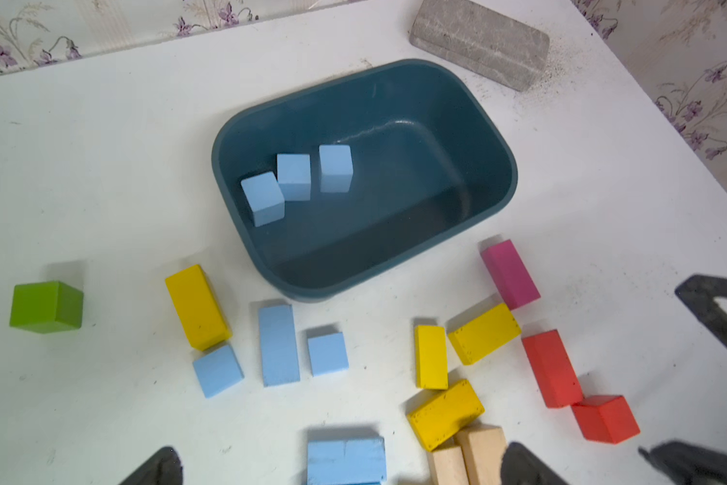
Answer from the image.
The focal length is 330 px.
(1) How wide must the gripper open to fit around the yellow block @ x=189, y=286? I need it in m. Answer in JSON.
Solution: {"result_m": 0.029}
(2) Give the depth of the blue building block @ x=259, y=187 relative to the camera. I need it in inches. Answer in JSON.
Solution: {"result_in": 11.2}
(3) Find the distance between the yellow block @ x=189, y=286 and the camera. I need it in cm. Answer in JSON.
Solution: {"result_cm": 25.7}
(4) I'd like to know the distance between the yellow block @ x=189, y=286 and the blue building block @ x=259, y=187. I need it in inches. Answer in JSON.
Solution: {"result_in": 3.8}
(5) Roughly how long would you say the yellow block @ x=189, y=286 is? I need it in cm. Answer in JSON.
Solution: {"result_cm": 6.1}
